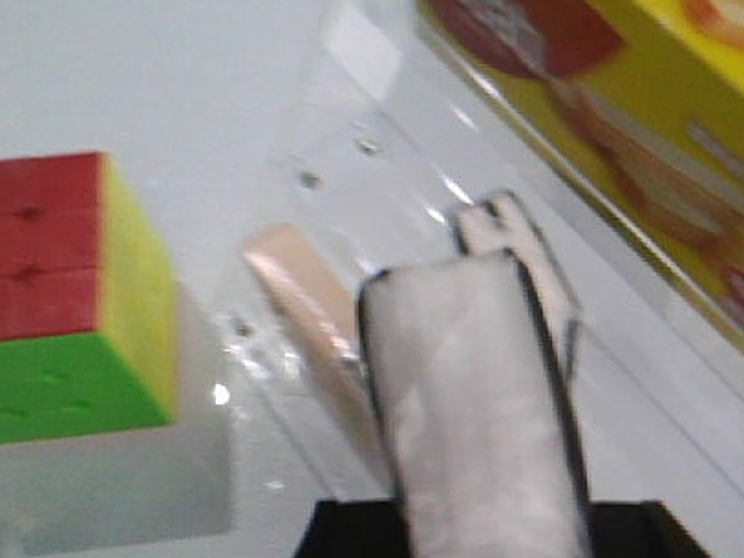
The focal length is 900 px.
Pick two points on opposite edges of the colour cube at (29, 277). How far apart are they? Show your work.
Physical size ≈ 12.2 cm
Opposite edges: (19, 160), (44, 437)
Size in the image = √((44 - 19)² + (437 - 160)²) = 278 px
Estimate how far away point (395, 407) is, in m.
0.103
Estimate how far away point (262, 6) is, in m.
0.550
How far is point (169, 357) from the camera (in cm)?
42.1
